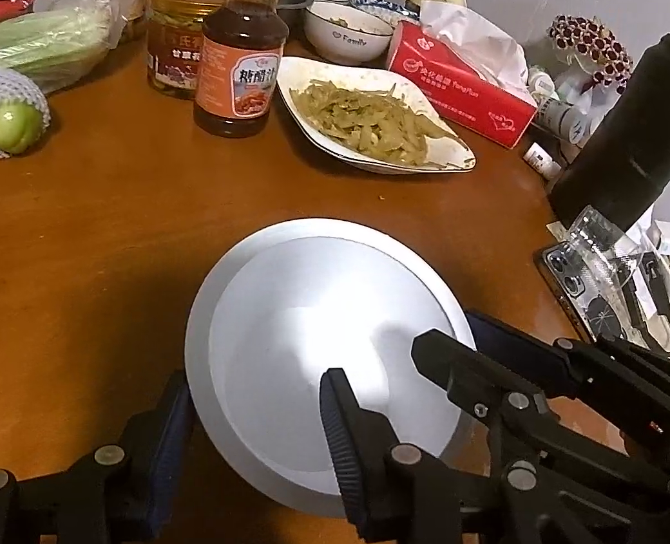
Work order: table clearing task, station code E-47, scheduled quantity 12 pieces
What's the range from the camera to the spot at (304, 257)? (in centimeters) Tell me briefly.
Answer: I'd estimate 15.2 cm.
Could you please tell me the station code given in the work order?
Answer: The station code is E-47.
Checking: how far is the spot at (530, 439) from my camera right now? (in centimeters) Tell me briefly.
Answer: Its depth is about 9.2 cm.
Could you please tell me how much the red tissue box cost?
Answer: Sorry, the photo can't show its price.
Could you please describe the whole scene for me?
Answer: Black gripper fingers reach over a round, silvery-grey dish or lid on a brown wooden table. Behind it are a dark bottle with an orange label, a jar, a white plate of sliced food, a bowl and a red tissue box. A wrapped green fruit and bagged greens sit to the left, while a phone and a tall black cylindrical object are on the right.
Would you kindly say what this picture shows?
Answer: It shows black gripper fingers around a round silvery-grey object on a wooden table with food, condiments and household items.
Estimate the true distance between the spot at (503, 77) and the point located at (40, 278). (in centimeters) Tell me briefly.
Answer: That's roughly 47.7 cm.
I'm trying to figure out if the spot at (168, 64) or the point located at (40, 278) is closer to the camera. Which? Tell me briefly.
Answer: Looks like the point located at (40, 278).
